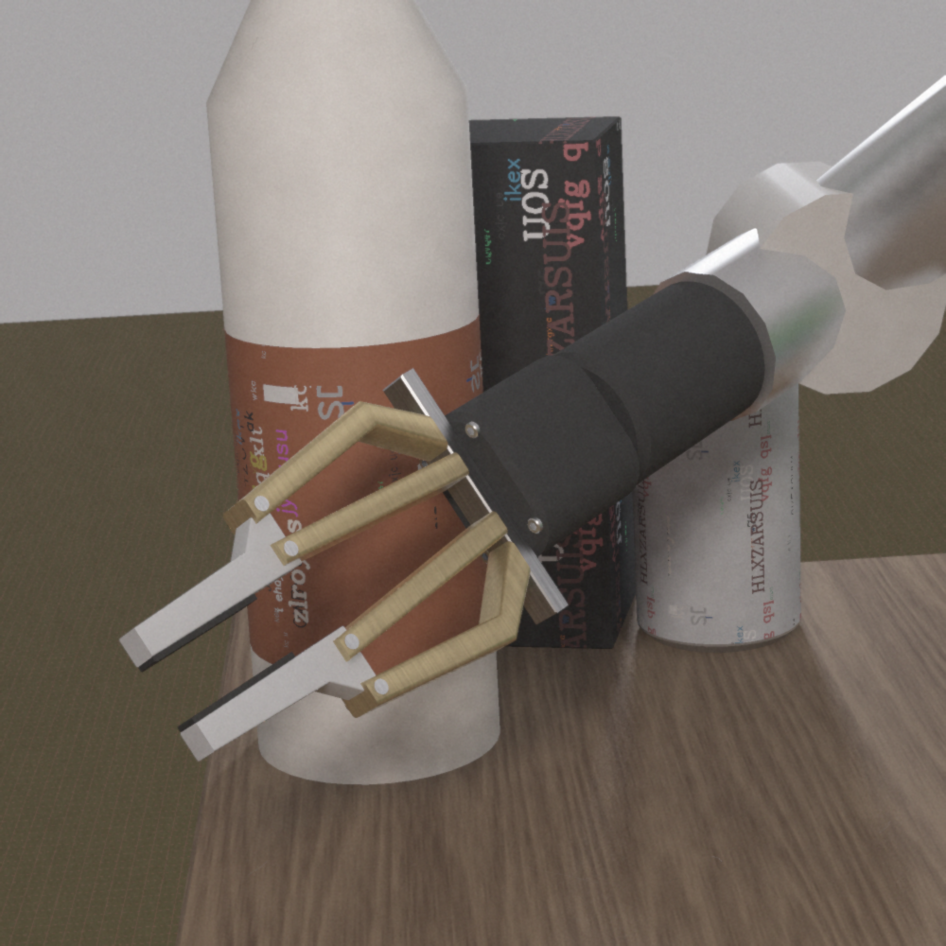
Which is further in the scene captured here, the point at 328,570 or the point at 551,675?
the point at 551,675

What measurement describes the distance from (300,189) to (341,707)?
0.179 m

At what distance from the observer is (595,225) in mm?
870

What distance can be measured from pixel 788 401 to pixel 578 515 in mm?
212

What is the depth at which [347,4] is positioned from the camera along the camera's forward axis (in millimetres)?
745

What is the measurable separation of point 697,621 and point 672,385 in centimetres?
19.5

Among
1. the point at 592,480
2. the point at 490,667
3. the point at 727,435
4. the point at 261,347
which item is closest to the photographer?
the point at 592,480

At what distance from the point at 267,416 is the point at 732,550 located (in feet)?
0.693

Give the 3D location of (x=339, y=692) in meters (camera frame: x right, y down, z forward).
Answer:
(-0.037, 0.062, 0.647)

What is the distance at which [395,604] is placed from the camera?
0.658 meters

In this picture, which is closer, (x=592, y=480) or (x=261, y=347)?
(x=592, y=480)

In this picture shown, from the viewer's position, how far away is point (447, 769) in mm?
807

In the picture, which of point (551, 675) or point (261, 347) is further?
point (551, 675)

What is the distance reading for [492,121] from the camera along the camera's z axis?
0.930 metres

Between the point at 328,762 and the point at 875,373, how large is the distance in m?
0.232

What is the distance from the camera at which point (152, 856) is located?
2.491m

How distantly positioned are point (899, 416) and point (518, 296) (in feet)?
10.839

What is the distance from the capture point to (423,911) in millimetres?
704

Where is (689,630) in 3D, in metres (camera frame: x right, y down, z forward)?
(0.085, 0.062, 0.904)

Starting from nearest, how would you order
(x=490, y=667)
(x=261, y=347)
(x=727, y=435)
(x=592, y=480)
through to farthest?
(x=592, y=480) → (x=261, y=347) → (x=490, y=667) → (x=727, y=435)

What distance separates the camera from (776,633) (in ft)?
2.977

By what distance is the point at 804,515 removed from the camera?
3.565 m

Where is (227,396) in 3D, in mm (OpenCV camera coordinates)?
(-479, -149, 4506)
